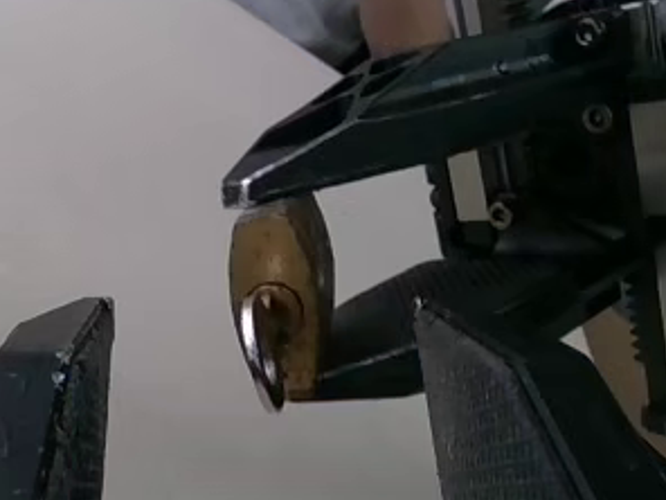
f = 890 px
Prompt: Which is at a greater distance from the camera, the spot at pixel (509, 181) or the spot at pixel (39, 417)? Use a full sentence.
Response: Depth comparison of the spot at pixel (509, 181) and the spot at pixel (39, 417): the farther is the spot at pixel (509, 181).

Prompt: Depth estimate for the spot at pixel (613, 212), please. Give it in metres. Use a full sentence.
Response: In camera coordinates, the spot at pixel (613, 212) has a depth of 0.168 m.

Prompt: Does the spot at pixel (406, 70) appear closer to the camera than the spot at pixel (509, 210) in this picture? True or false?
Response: True

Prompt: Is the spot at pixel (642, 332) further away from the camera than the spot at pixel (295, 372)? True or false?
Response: True

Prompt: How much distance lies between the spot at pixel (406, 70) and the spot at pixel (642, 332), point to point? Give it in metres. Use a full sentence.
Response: In the real scene, the spot at pixel (406, 70) and the spot at pixel (642, 332) are separated by 0.068 m, point to point.

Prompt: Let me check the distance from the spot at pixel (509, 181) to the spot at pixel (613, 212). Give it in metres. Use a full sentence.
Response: Going straight from the spot at pixel (509, 181) to the spot at pixel (613, 212) covers 0.020 m.

